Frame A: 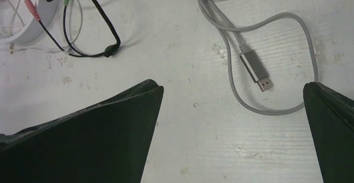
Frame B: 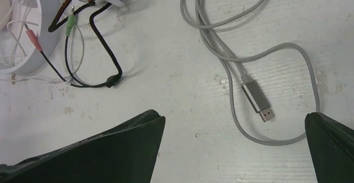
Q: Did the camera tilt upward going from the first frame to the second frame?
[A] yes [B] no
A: [A]
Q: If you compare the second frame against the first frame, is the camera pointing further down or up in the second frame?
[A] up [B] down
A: [A]
